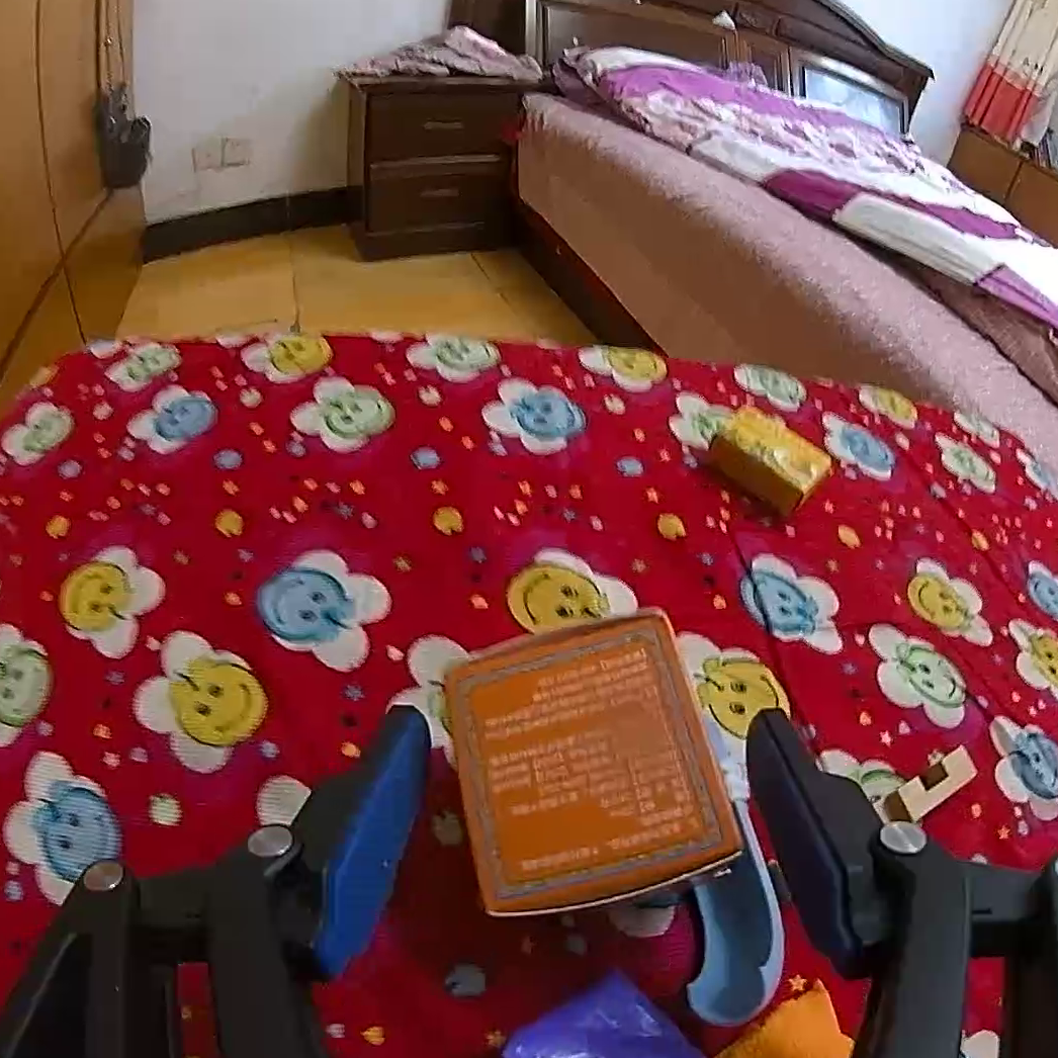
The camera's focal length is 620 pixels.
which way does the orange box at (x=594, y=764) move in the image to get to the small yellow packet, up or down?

up

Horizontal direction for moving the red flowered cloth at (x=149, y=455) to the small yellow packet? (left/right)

right

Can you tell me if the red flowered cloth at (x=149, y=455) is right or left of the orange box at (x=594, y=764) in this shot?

left

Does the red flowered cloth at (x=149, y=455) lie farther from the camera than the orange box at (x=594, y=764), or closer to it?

farther

